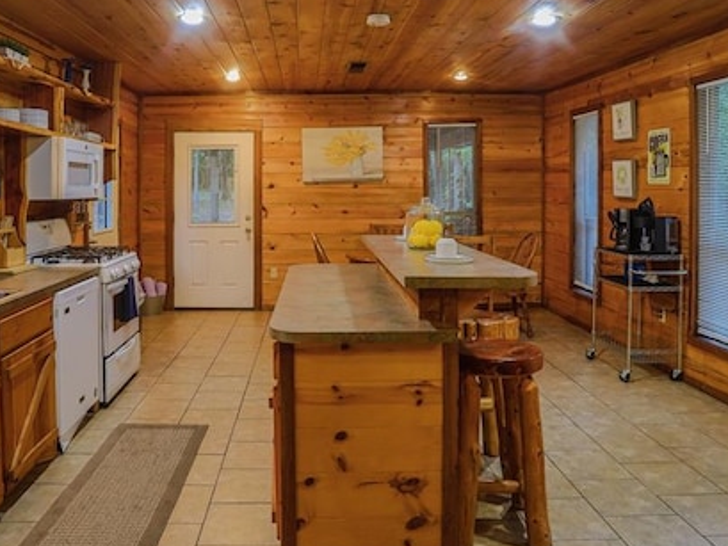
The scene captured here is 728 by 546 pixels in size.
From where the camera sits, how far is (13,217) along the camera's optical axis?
4091 millimetres

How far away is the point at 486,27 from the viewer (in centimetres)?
428

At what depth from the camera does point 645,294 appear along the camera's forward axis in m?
5.08

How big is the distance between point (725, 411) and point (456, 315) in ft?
8.28

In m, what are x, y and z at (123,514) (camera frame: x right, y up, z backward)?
(-0.96, -0.97, -2.88)

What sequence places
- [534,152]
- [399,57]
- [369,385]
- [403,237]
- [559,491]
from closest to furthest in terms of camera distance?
[369,385], [559,491], [403,237], [399,57], [534,152]

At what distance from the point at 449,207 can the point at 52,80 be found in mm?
4278

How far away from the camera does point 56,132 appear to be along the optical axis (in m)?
4.25

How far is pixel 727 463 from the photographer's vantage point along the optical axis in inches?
128

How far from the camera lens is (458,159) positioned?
7.34 m

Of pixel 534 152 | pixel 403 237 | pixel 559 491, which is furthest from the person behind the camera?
pixel 534 152

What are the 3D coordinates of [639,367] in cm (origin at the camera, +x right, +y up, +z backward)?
(202, -69, -494)

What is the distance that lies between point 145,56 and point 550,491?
4.17m

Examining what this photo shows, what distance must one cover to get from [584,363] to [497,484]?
272 cm

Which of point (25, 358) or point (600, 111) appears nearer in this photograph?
point (25, 358)

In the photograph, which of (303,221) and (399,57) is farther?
(303,221)

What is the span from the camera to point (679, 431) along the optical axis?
368 centimetres

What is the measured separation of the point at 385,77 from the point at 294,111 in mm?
1316

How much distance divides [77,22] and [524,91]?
4.51 m

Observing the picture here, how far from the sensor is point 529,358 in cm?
247

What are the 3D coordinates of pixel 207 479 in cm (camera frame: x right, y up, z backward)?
(-71, -93, -322)

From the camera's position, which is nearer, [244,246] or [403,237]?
[403,237]

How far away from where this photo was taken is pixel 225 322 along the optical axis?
6.78 meters
